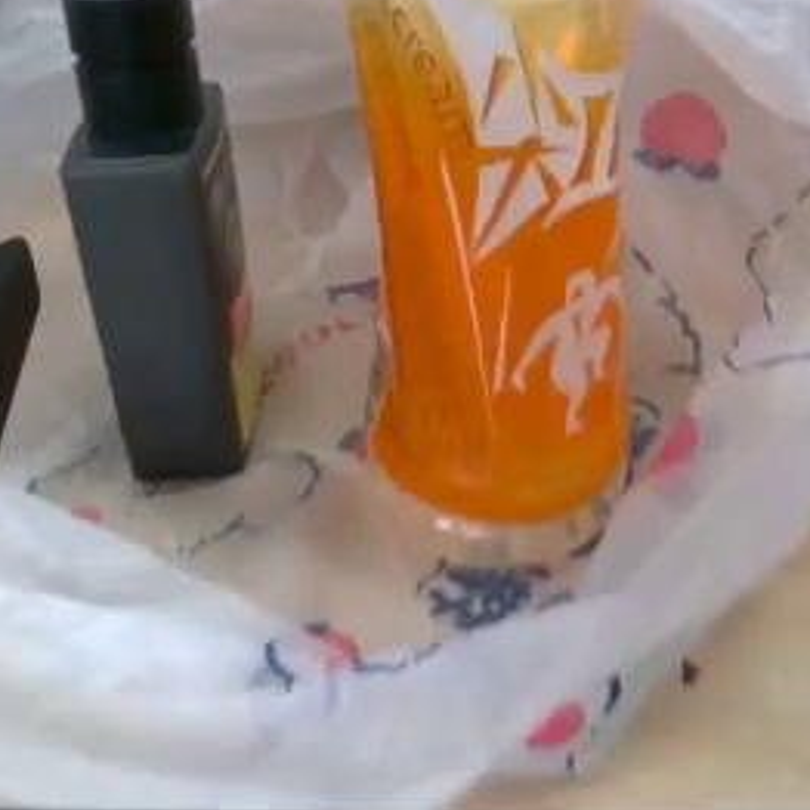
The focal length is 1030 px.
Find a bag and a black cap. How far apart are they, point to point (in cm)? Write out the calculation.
Bag: at (214, 660), depth ≈ 21.9 cm
Black cap: at (131, 20), depth ≈ 19.1 cm
Offset across the image ≈ 13.0 cm
Depth offset = 21.9 - 19.1 = 2.8 cm
Straight-line distance = √(offset across the image² + depth offset²) = √(13.0² + 2.8²) = 13.3 cm
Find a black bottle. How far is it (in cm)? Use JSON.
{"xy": [143, 171], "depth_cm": 19.6}
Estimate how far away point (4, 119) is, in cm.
27.4
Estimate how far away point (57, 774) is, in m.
0.185
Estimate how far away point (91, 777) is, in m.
0.186
